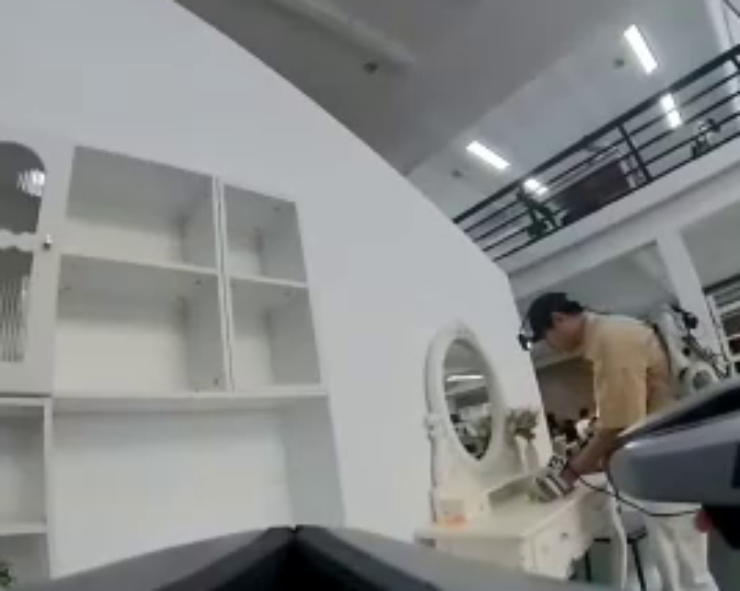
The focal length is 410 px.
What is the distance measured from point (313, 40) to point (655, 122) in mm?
4253

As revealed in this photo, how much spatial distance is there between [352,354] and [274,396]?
595 millimetres

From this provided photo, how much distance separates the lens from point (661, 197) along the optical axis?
12.298 ft

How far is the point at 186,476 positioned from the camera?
980 millimetres

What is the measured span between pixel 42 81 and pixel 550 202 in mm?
5182

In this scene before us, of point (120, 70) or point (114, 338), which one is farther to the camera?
point (120, 70)

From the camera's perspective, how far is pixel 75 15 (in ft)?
4.125

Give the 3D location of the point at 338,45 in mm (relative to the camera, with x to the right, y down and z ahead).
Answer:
(-329, -3330, 5158)

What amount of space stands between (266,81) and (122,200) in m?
1.142

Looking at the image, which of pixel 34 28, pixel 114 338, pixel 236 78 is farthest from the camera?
pixel 236 78

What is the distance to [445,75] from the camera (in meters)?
5.511

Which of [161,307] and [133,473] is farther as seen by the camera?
[161,307]

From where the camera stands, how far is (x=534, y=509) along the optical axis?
1458mm

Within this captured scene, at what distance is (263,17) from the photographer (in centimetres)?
462.9

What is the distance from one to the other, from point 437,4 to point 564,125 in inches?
94.51

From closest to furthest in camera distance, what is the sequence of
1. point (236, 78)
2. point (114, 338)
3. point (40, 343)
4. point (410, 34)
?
1. point (40, 343)
2. point (114, 338)
3. point (236, 78)
4. point (410, 34)

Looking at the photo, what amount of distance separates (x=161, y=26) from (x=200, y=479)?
1885 mm

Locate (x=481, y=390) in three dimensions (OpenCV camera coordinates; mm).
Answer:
(580, 480, 2110)

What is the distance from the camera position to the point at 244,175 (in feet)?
5.059

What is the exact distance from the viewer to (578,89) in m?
5.550

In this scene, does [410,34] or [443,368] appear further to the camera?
[410,34]

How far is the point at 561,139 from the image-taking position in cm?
573.7

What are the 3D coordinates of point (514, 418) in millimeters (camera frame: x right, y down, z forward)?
(734, 600, 2021)
